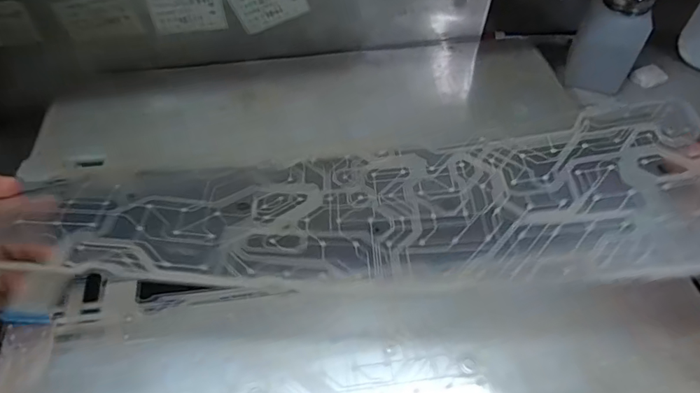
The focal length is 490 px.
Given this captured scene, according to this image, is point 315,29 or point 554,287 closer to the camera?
point 554,287

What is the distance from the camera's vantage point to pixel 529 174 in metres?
0.303

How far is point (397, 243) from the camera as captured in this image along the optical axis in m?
0.281

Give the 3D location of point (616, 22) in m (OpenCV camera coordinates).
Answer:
(0.254, -0.166, 0.470)

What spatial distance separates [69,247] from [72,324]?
80 millimetres

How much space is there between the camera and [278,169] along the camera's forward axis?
0.326 meters

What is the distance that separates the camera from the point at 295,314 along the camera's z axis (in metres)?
0.304

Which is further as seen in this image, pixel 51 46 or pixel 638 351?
pixel 51 46

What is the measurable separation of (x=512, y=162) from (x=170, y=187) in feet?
0.699

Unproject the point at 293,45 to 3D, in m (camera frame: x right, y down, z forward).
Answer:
(-0.052, -0.138, 0.451)

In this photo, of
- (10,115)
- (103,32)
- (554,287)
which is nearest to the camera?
(554,287)

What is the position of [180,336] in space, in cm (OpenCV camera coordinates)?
(-10.3, 8.6, 29.7)

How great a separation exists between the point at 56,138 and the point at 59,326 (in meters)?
0.166

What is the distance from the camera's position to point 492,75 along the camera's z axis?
0.434 metres

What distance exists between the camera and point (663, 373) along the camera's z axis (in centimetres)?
28.7

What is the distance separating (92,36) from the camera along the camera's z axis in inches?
16.50

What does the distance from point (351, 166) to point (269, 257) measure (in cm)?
9.2

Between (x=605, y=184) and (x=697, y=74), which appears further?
(x=697, y=74)

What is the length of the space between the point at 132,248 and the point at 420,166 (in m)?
0.178

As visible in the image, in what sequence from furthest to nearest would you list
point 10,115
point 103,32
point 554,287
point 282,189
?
point 10,115
point 103,32
point 282,189
point 554,287

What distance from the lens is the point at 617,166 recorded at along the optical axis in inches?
11.56

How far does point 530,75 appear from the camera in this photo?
43.9 cm

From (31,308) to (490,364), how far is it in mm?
240
